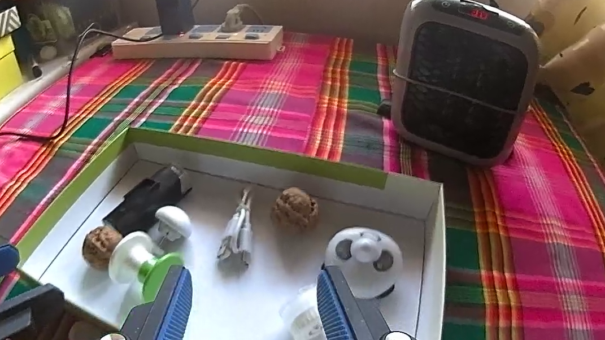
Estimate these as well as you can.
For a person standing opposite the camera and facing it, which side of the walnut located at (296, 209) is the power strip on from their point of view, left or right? Right
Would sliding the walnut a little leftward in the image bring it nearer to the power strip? Yes
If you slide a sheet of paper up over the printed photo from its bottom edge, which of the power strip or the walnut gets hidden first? The walnut
